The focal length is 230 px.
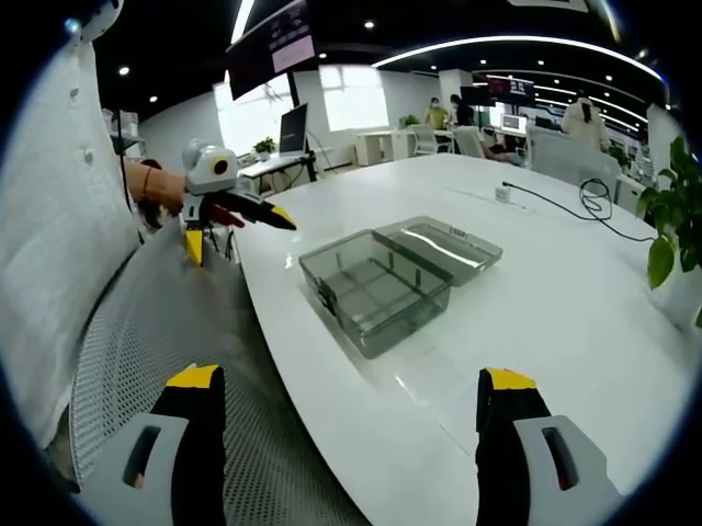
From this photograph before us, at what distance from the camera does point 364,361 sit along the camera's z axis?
0.214 meters

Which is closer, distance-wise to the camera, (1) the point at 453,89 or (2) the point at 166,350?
(2) the point at 166,350

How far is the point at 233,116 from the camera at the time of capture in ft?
11.750

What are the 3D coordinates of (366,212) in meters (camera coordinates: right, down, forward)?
(0.034, -0.129, 0.527)

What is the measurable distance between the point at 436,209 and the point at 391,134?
4.170 metres

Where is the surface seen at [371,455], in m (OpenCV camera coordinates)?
(0.015, 0.145, 0.135)

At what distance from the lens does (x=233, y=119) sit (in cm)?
361.7

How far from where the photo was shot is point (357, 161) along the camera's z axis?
16.709 ft

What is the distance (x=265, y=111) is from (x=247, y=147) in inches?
34.85

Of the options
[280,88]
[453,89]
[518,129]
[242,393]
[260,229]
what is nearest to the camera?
[242,393]

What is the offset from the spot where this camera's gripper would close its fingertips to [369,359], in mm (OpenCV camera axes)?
(13, 29, 88)

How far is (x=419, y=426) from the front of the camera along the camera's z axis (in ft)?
0.487

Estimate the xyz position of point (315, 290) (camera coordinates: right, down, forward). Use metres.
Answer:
(-0.046, 0.030, 0.289)

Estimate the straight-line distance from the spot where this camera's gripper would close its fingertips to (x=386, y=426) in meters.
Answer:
0.077

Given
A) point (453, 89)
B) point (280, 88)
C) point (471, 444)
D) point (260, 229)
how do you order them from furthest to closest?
point (453, 89)
point (280, 88)
point (260, 229)
point (471, 444)

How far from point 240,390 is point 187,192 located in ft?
0.936

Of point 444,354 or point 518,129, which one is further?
point 518,129

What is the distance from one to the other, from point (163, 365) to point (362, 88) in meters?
6.153

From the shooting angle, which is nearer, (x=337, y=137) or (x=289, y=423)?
(x=289, y=423)

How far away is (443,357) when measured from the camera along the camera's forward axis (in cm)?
19.9

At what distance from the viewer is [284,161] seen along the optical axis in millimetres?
883

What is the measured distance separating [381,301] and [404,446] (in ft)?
0.559

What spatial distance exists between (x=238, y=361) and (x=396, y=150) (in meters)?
4.313

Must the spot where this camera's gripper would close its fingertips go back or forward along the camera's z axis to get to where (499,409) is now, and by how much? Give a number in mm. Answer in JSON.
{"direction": "back", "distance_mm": 66}

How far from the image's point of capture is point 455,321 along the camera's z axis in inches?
9.14

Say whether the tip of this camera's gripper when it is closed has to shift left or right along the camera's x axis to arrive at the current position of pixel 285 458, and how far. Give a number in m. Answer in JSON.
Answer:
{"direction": "left", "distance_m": 0.054}

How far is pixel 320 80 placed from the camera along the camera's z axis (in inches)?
155.55
